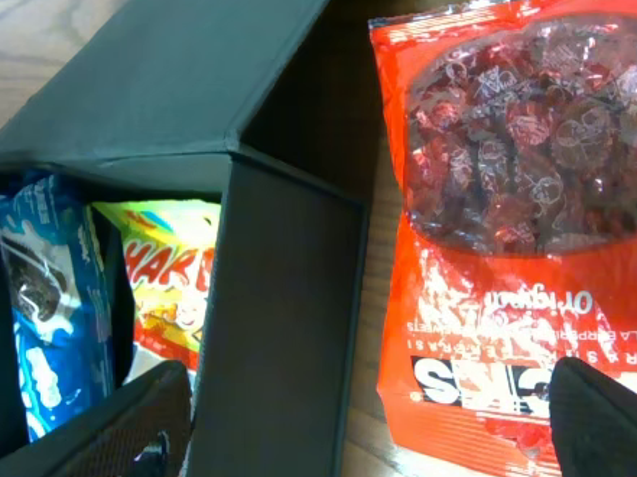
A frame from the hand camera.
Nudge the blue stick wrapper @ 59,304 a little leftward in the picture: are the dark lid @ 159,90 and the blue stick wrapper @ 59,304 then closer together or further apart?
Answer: further apart
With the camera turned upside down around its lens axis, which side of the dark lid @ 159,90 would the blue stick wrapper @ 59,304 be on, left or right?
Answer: right
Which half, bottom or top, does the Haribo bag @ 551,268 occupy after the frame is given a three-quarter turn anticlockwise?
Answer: bottom
